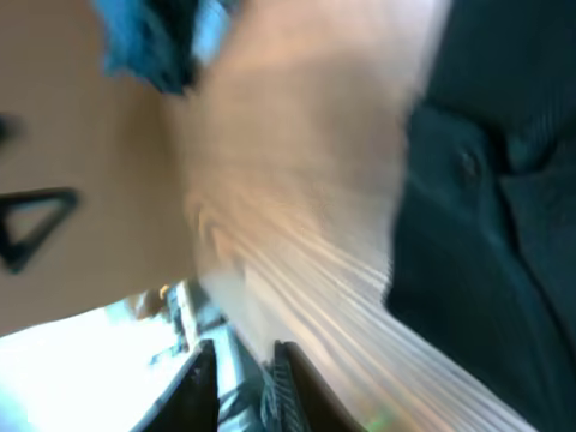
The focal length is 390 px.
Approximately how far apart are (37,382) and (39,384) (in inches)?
0.63

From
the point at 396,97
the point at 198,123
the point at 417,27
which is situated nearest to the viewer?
the point at 417,27

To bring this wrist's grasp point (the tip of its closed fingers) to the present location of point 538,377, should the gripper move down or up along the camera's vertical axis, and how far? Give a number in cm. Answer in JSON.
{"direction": "down", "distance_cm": 3.3}

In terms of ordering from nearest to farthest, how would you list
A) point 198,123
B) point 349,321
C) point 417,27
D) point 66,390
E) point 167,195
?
point 417,27, point 349,321, point 198,123, point 167,195, point 66,390

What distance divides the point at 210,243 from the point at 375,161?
0.46 meters

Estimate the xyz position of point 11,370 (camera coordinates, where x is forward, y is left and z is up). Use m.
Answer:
(1.923, 1.462, -0.818)

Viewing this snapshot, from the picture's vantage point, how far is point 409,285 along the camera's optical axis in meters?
0.22

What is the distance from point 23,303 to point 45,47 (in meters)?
0.44

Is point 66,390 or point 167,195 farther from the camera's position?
point 66,390

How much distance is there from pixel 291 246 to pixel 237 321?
32.5 centimetres

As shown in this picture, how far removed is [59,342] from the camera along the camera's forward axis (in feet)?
6.70

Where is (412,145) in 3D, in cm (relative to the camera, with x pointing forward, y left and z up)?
(19.3, -5.9, 3.4)

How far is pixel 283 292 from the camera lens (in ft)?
1.34

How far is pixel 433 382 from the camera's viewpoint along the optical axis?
23.7 centimetres

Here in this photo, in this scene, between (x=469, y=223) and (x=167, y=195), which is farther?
(x=167, y=195)

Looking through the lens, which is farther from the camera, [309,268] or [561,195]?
[309,268]

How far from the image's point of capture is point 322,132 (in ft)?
0.86

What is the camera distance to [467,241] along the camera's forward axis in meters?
0.18

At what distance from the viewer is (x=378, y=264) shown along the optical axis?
25.0 cm

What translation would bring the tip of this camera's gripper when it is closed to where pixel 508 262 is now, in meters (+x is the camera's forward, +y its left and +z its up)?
(0.073, -0.099, 0.016)

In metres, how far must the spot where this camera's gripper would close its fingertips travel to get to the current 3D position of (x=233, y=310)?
0.56

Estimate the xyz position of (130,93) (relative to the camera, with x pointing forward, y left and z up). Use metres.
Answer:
(0.653, 0.274, 0.214)

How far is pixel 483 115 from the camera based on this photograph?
15.7 cm

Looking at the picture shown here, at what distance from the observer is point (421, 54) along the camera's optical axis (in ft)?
0.58

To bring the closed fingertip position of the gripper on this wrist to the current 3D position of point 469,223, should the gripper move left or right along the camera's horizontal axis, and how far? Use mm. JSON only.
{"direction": "right", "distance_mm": 88}

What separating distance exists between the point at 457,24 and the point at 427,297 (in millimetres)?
130

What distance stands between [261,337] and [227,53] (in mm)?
369
